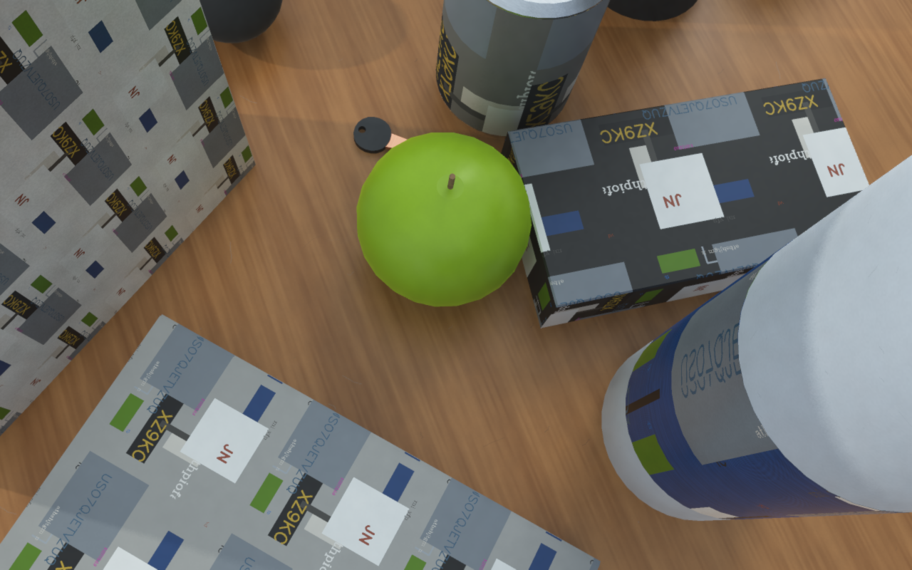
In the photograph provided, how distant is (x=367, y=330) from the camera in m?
0.39

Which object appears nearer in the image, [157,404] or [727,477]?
[727,477]

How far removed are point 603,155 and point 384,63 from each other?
0.13 metres

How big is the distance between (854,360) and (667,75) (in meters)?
0.30

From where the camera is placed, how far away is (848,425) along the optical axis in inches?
7.55

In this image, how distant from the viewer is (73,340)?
0.36 metres

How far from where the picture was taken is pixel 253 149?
1.344ft

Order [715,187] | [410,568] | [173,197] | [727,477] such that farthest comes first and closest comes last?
1. [715,187]
2. [173,197]
3. [410,568]
4. [727,477]

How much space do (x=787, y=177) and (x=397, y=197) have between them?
19.5cm

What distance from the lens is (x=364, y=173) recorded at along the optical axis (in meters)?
0.41

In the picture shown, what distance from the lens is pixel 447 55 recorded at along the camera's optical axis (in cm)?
38.7

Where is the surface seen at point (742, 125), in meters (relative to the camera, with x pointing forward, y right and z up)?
(0.394, 0.143, 0.080)

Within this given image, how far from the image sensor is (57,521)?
1.059ft

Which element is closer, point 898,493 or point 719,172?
point 898,493

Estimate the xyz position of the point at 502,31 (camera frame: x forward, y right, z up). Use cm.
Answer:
(33.6, 2.0, 10.8)

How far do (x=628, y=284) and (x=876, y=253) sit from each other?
0.632ft

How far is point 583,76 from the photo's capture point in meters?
0.44
